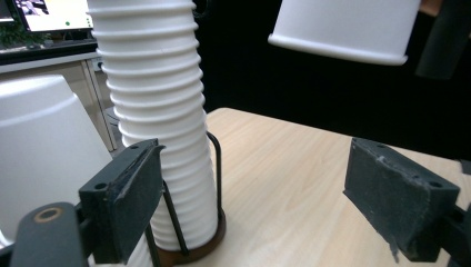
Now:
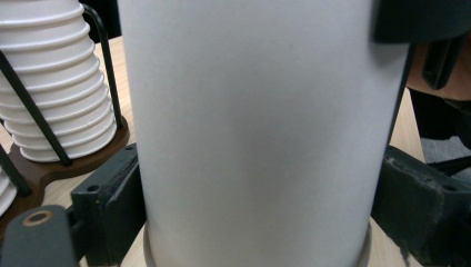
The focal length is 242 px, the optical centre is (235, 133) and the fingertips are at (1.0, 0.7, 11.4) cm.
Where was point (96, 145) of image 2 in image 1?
[205, 238]
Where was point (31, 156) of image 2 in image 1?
[162, 245]
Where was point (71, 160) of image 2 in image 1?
[188, 251]
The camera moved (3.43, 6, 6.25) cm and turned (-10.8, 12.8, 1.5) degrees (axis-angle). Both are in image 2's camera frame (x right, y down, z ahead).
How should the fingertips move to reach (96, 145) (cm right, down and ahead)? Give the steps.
Match in image 1: (205, 238)
Lens distortion: small
With the camera's turn undone = (205, 238) rotated by (10.8, -12.8, -1.5) degrees = (153, 193)
Shift in x = 153 - 96 = 57 px
Pixels from centre = 153 - 235 = -82 px
Depth = (focal length · move right - pixels from centre · move ahead) / shift = (242 · 3.43 - (-82) · 6.25) / 57 = (830.06 - (-512.5)) / 57 = 1342.56 / 57 = 23.6 cm
Right of the camera ≈ -13.8 cm
Down from the camera ≈ 1.1 cm
Offset = (right, down, depth) - fingertips = (-13.8, 1.1, 23.6) - (1.0, 0.7, 11.4) = (-14.8, 0.4, 12.2) cm
If I closed now, would that point be between the fingertips? no
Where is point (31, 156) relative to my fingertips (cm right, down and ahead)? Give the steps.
Match in image 1: (162, 245)
Lens distortion: small
With the camera's turn undone = (162, 245) rotated by (10.8, -12.8, -1.5) degrees = (108, 204)
Shift in x = 108 - 31 = 77 px
Pixels from centre = 108 - 235 = -127 px
Depth = (focal length · move right - pixels from centre · move ahead) / shift = (242 · 3.43 - (-127) · 6.25) / 77 = (830.06 - (-793.75)) / 77 = 1623.81 / 77 = 21.1 cm
Right of the camera ≈ -18.0 cm
Down from the camera ≈ 2.0 cm
Offset = (right, down, depth) - fingertips = (-18.0, 2.0, 21.1) - (1.0, 0.7, 11.4) = (-19.0, 1.3, 9.7) cm
If I closed now, would that point be between the fingertips? no
